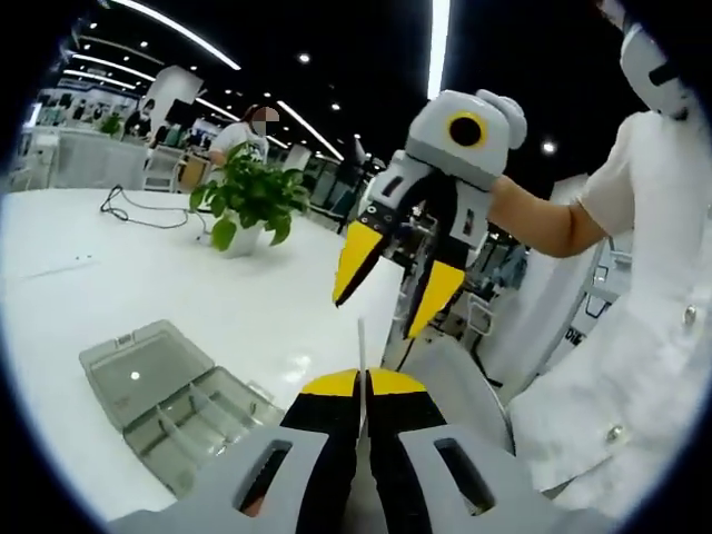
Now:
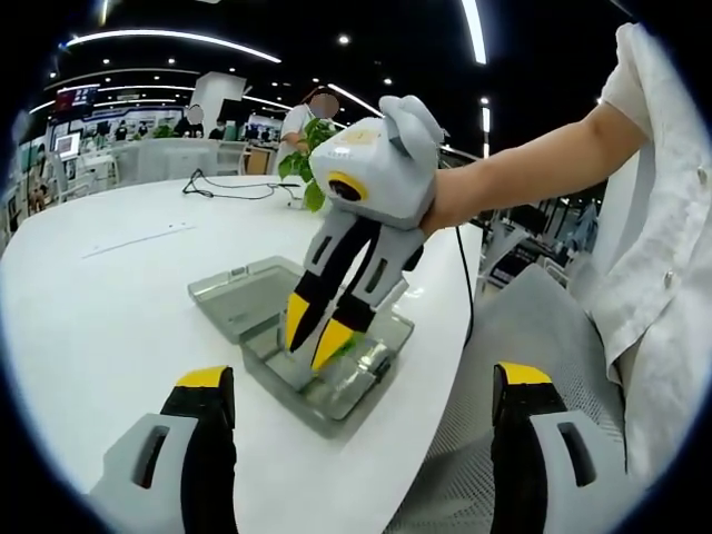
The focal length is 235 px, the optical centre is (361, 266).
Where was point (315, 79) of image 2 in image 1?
[267, 93]
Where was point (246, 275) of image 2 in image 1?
[132, 343]
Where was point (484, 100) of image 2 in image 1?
hidden
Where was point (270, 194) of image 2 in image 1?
[183, 222]
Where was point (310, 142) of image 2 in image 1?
[231, 170]
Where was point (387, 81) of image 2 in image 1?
[335, 107]
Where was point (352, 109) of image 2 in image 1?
[295, 129]
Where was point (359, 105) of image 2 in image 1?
[303, 126]
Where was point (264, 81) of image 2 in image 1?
[219, 87]
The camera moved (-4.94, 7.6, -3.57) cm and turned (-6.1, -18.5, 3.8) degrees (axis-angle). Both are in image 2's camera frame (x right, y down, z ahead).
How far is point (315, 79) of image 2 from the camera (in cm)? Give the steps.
In image 1: (267, 93)
Lens distortion: too large to triangulate
Estimated depth ≈ 377.3 cm
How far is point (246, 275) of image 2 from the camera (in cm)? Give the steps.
In image 1: (132, 343)
Lens distortion: too large to triangulate
Estimated depth ≈ 29.8 cm
